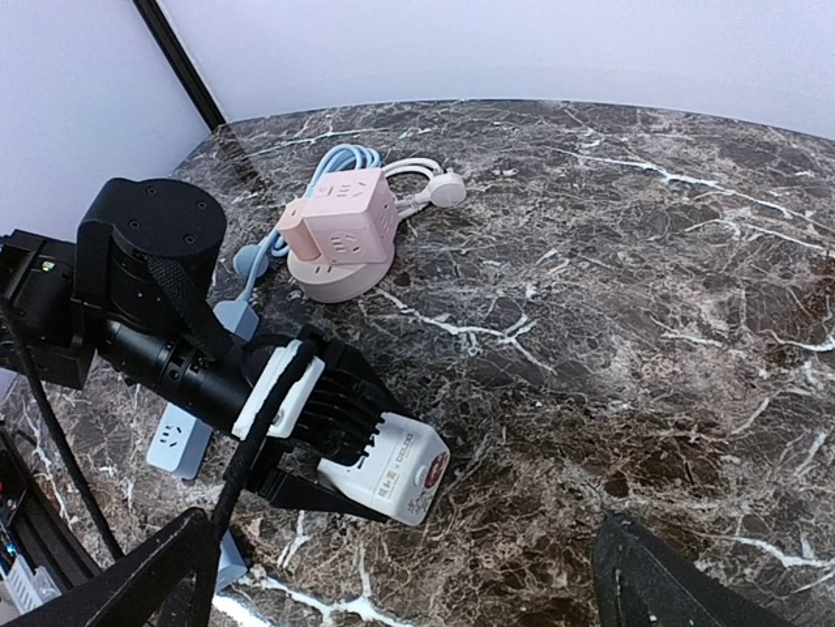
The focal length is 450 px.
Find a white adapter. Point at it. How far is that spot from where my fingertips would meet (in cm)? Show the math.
Where the fingertips would meet: at (407, 542), depth ~ 9.4 cm
White adapter: at (395, 482), depth ~ 23.3 cm
Ahead = object depth - fingertip depth = 23.3 - 9.4 = 13.9 cm
Right of the fingertips ~ -0.6 cm
Down from the fingertips ~ 4.0 cm
Distance = sqrt(ahead**2 + right**2 + down**2) = sqrt(13.9**2 + (-0.6)**2 + 4.0**2) = 14.5 cm
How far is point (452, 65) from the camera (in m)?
0.572
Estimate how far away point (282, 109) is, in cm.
77.7
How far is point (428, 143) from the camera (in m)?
0.531
